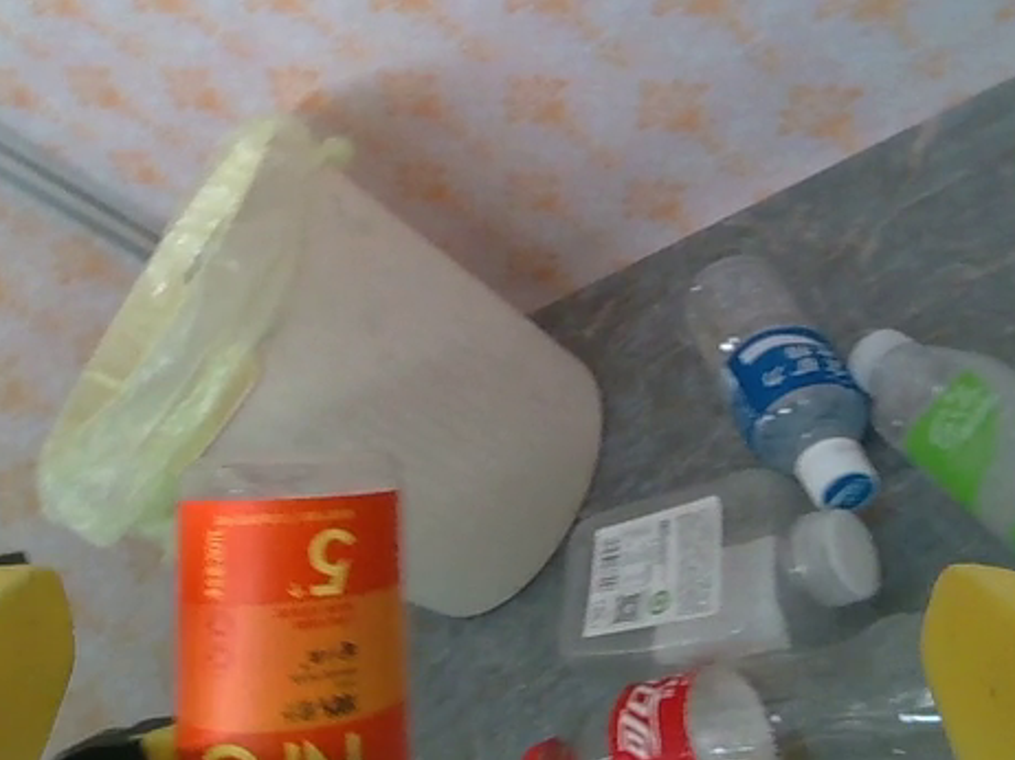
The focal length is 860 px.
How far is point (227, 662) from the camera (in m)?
0.197
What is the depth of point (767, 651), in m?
0.372
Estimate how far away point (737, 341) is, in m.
0.456
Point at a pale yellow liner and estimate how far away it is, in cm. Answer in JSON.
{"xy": [168, 378], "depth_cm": 44.0}
